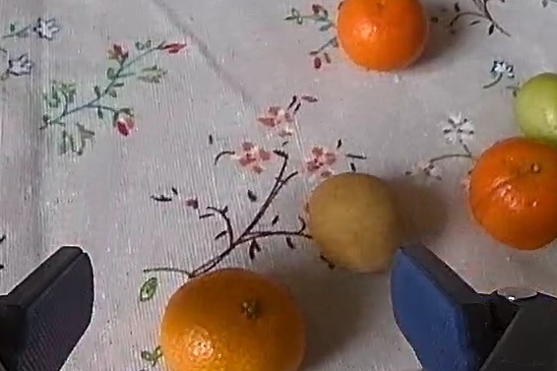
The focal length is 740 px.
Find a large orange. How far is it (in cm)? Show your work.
Pixel: (383, 28)
Opposite edges: (336, 25), (427, 25)
Size in pixels = 427 - 336 = 91 px
Real size: about 3.0 cm
Distance from the camera = focal length * real size / size in pixels = 740 * 3.0 / 91 = 24.4 cm
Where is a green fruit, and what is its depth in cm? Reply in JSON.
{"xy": [552, 111], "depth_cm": 21.7}
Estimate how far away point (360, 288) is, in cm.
19.9
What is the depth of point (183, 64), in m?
0.24
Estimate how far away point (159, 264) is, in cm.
20.0
